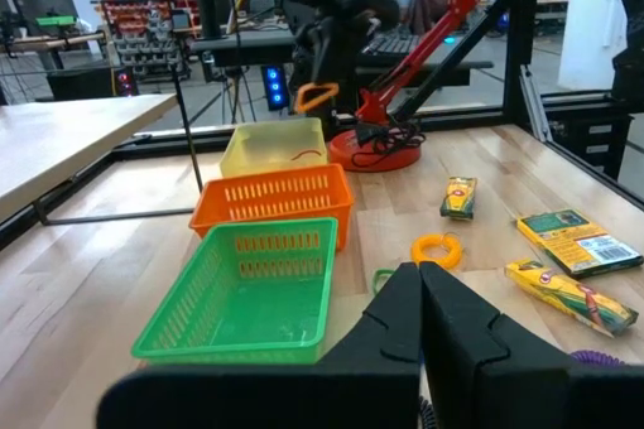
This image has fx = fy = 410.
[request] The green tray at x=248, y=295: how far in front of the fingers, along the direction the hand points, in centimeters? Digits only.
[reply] 22
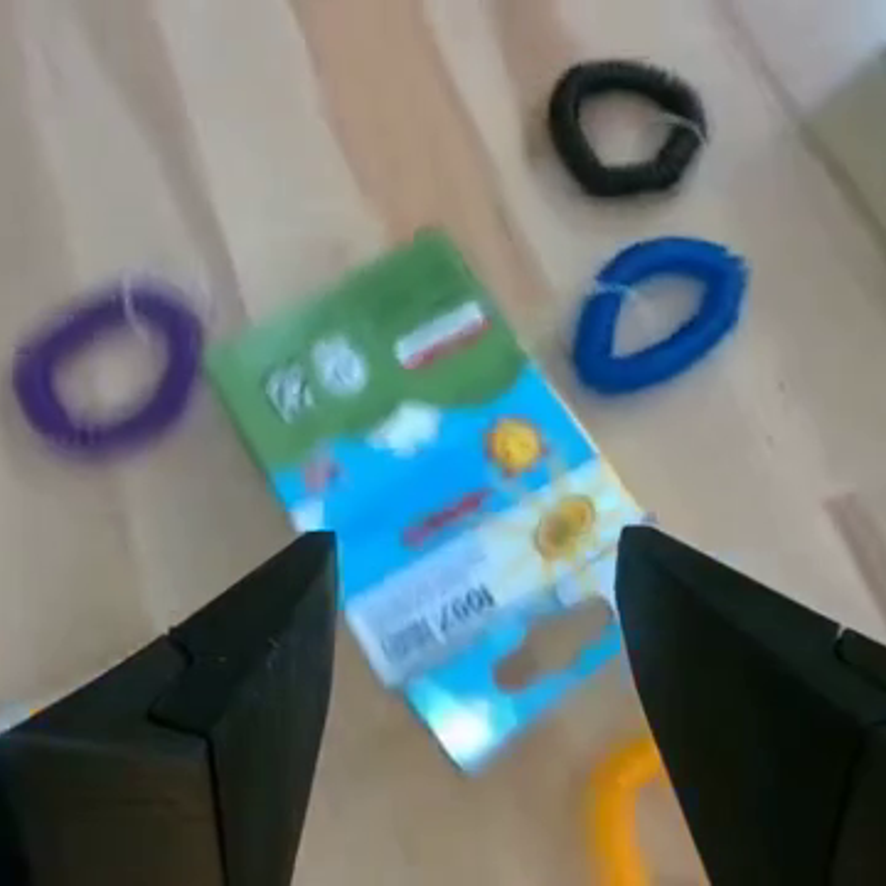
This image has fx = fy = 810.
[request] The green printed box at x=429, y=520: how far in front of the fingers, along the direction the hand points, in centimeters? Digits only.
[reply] 7
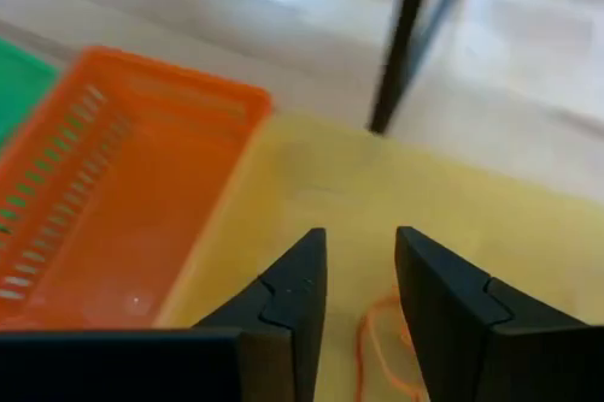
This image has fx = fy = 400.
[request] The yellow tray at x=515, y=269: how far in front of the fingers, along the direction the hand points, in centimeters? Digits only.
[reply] 9
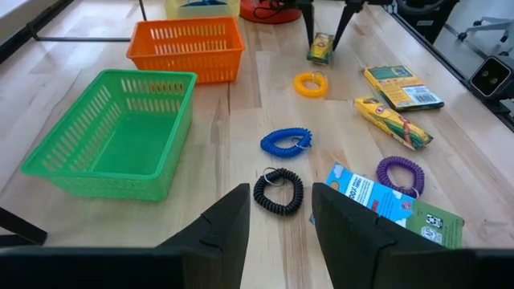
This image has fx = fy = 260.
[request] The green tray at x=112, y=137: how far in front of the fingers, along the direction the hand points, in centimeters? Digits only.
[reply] 19
